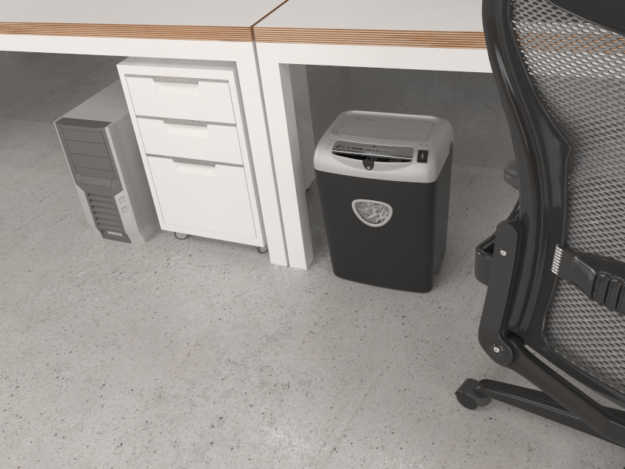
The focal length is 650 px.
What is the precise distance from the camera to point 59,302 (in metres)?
2.02

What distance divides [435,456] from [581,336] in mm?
578

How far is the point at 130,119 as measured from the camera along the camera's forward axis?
6.74 feet

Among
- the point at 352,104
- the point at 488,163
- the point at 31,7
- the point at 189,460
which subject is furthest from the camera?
the point at 352,104

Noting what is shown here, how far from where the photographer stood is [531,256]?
1.04 m

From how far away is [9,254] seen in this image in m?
2.26

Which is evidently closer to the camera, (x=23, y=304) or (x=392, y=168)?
(x=392, y=168)

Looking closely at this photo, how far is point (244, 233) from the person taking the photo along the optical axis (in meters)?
2.04

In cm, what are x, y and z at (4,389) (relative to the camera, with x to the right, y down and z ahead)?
(-82, 41, 174)

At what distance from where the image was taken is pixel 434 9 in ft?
5.09

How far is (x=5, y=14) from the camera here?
1.98 meters

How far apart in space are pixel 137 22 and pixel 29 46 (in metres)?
0.42

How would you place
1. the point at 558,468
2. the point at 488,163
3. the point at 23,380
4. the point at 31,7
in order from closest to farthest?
the point at 558,468
the point at 23,380
the point at 31,7
the point at 488,163

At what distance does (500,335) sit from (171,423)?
87 centimetres

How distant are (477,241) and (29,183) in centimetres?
181

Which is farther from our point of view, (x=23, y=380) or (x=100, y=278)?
(x=100, y=278)

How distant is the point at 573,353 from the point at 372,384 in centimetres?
69

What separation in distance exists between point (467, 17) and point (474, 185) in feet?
3.02

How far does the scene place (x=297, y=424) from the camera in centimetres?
157

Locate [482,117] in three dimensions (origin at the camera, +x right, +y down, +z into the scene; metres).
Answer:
(0.71, -0.49, 2.73)

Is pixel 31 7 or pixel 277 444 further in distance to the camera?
pixel 31 7

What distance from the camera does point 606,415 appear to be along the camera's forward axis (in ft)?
3.21

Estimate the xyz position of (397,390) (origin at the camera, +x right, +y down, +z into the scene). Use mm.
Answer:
(204, 375, 1618)
